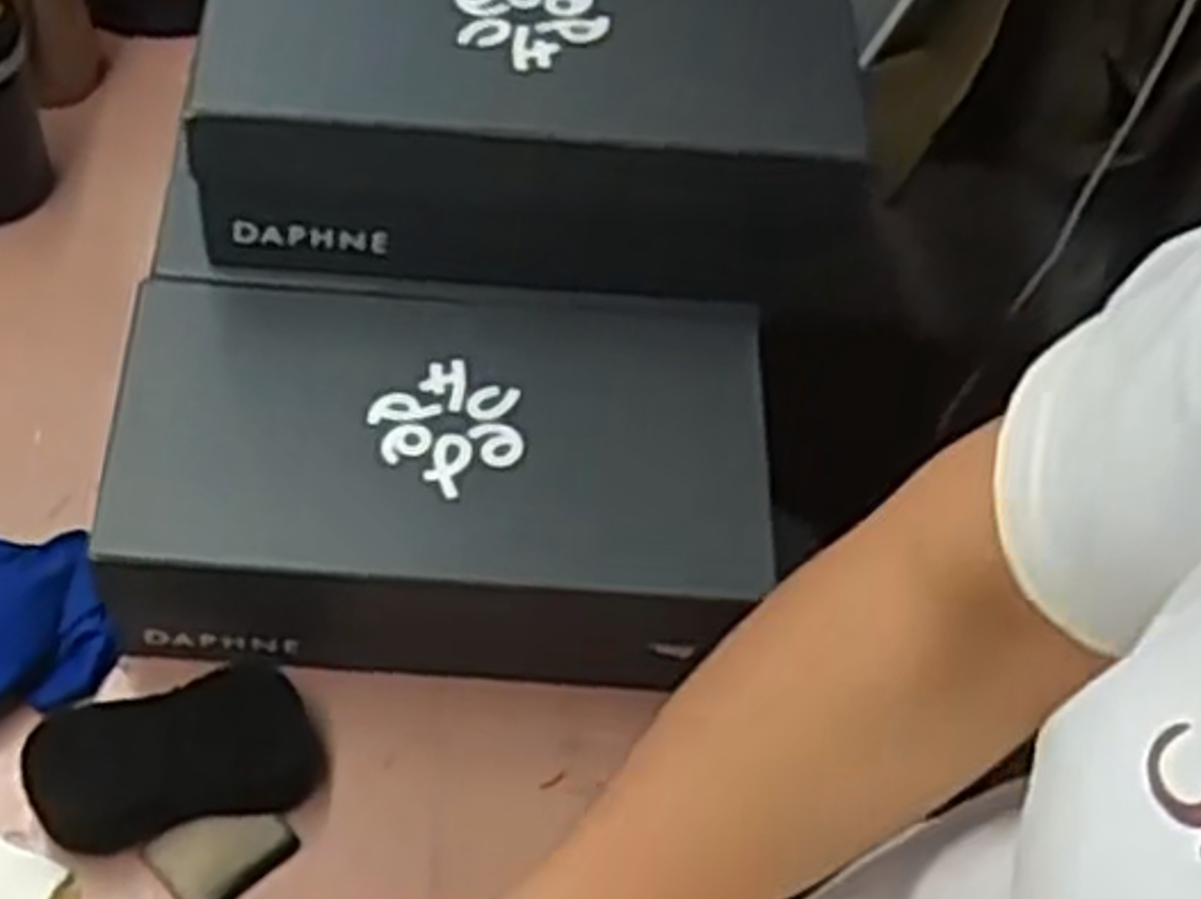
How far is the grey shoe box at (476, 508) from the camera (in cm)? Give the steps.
Opposite edges: (103, 461), (771, 504)
True span: about 32.0 cm
Span in pixels = sqrt((771 - 103)^2 + (504 - 461)^2) = 669 px
Focal length: about 1480 px
Depth = focal length * true span / span in pixels = 1480 * 32.0 / 669 = 70.8 cm
